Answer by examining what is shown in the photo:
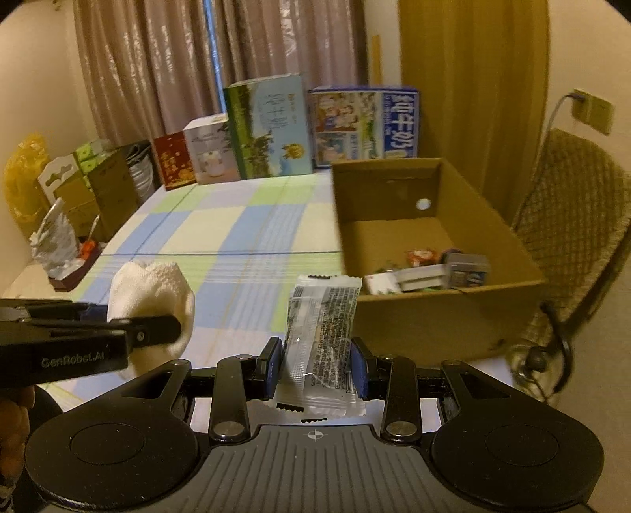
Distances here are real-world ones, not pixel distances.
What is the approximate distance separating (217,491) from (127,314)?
0.519ft

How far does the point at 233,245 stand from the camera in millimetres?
557

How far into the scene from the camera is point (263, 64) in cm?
128.9

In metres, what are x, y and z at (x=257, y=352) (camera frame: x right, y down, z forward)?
(-0.072, 0.102, 0.368)

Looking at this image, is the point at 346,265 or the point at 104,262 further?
the point at 104,262

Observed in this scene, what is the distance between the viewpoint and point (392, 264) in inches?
18.47

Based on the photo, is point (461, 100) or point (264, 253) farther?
point (461, 100)

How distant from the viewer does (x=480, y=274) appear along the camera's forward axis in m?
0.324

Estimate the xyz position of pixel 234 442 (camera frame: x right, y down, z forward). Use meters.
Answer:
(-0.017, 0.036, 0.054)

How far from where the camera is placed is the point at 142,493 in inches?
1.32

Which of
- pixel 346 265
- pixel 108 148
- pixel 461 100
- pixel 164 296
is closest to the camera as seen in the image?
pixel 164 296

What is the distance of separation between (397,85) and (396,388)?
0.884m

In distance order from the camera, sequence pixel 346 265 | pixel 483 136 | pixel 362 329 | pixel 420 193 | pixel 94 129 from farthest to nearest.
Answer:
pixel 94 129, pixel 483 136, pixel 420 193, pixel 346 265, pixel 362 329

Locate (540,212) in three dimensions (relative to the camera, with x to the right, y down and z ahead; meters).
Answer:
(0.676, -0.178, 0.677)

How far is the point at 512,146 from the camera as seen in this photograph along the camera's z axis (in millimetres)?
738

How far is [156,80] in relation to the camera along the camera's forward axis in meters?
1.293

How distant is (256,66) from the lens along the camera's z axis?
50.57 inches

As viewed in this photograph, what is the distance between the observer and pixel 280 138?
69.5cm

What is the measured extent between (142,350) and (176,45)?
180.6cm

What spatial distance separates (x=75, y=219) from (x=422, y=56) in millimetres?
1556

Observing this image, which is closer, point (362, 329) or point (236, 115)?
point (362, 329)

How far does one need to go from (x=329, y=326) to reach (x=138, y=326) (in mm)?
111

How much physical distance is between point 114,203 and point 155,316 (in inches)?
56.25
